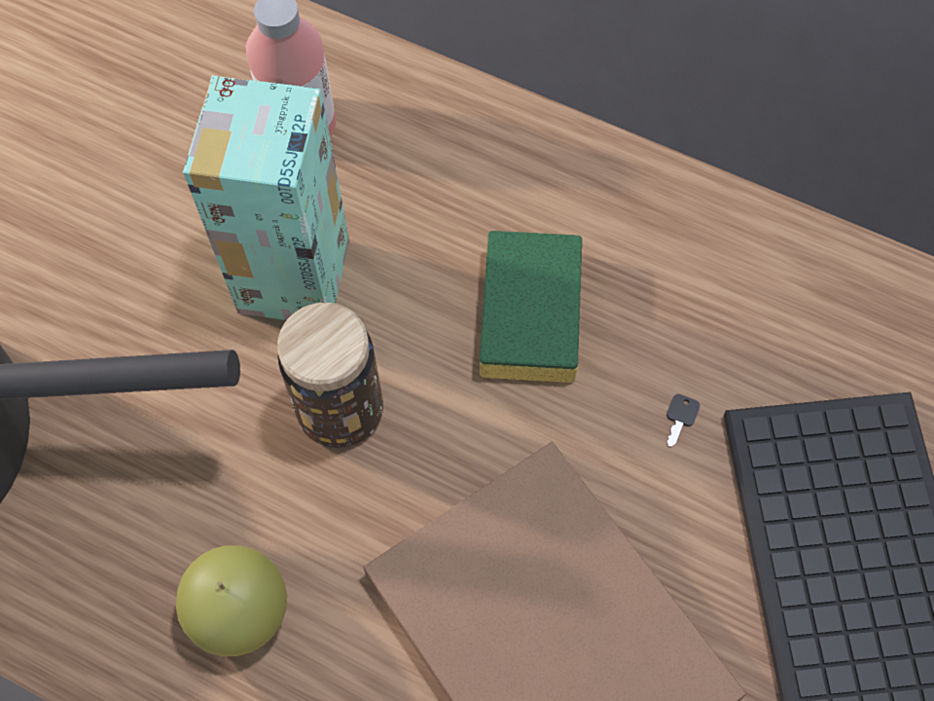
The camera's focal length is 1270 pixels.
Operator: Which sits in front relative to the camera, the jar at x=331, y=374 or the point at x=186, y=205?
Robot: the jar at x=331, y=374
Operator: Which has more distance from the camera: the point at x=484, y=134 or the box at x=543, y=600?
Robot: The point at x=484, y=134 is the more distant one.
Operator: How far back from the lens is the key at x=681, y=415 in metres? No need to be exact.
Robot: Close to 0.89 metres.
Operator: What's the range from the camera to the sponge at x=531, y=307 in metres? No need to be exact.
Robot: The sponge at x=531, y=307 sits about 0.89 metres away.
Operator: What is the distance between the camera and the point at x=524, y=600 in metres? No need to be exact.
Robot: It's 0.81 metres away.
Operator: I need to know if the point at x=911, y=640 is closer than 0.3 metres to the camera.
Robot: No.
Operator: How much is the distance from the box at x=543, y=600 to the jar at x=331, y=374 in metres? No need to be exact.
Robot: I get 0.20 metres.
